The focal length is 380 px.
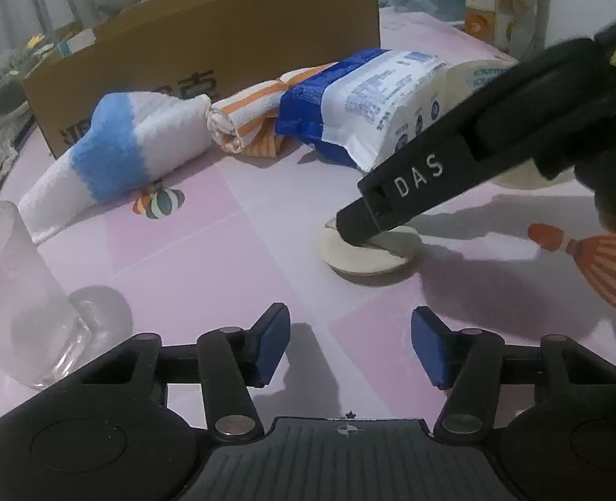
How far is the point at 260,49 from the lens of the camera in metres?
0.275

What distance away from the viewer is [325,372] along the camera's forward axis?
155mm

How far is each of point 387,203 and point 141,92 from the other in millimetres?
232

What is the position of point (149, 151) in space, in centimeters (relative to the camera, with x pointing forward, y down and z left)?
(24.2, -6.5, 11.0)

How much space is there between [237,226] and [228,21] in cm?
16.0

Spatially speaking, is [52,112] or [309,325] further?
[52,112]

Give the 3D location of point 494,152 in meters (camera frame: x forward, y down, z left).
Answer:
(0.072, -0.020, -0.039)

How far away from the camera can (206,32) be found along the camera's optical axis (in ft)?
0.817

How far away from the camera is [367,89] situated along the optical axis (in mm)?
206

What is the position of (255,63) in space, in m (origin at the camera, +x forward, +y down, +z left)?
(0.281, -0.148, 0.045)

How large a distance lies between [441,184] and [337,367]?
9.8 centimetres

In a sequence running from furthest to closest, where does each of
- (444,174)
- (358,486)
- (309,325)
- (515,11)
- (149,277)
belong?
(515,11) > (149,277) > (309,325) > (444,174) > (358,486)

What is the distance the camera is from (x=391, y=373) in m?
0.150

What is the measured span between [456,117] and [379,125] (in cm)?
13.1

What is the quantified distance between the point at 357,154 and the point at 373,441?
0.594 ft

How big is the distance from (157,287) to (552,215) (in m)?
0.230

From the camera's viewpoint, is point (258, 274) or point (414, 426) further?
point (258, 274)

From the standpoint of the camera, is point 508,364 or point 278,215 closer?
point 508,364

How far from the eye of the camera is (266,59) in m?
0.283

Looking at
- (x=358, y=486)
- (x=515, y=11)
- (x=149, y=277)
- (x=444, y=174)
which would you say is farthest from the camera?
(x=515, y=11)

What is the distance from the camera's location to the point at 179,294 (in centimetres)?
19.5

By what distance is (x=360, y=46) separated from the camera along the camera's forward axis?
30.5cm

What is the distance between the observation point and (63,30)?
4.062 feet
